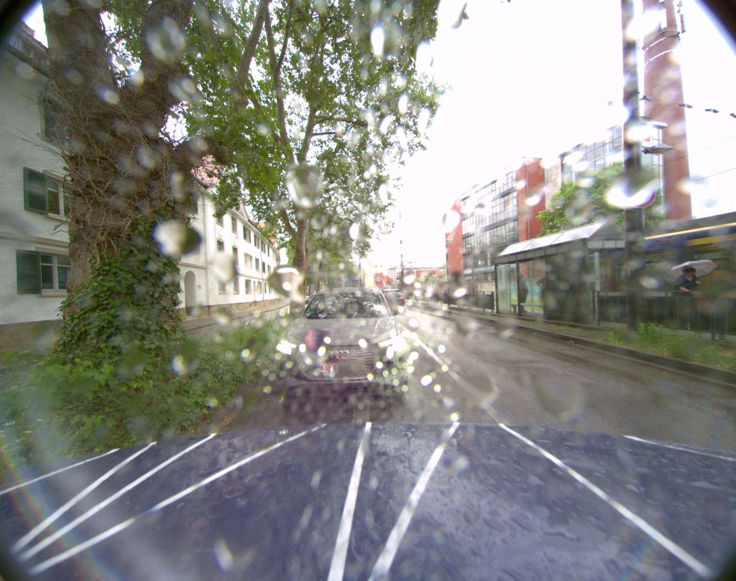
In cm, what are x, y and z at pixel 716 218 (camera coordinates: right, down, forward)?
(943, -203, 703)

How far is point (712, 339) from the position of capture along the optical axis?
5.18 metres

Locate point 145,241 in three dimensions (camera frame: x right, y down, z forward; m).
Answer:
(-2.71, -0.63, 3.13)

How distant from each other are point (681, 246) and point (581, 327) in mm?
3569

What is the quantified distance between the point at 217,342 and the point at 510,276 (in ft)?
37.6

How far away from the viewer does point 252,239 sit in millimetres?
31182

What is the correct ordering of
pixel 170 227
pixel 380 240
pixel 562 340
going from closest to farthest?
1. pixel 170 227
2. pixel 562 340
3. pixel 380 240

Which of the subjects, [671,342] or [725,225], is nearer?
[671,342]

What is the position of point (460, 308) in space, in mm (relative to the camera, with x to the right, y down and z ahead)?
(5492, 897, 15638)

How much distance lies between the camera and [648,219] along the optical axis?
76.1 ft

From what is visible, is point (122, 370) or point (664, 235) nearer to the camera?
point (122, 370)

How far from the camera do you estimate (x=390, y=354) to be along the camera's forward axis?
3.25 m

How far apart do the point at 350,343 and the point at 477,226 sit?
146 ft

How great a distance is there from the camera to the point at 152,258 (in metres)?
3.31

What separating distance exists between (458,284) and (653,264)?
26.8 m

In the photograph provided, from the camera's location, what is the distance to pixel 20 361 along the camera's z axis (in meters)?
7.44

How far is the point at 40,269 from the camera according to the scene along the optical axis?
9445 mm

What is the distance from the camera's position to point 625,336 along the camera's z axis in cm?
654

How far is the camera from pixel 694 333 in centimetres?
546

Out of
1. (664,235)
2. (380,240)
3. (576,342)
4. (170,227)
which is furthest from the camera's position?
(380,240)

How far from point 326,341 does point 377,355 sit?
737 mm

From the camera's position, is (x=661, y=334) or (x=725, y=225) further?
(x=725, y=225)

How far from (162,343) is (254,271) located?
30994mm
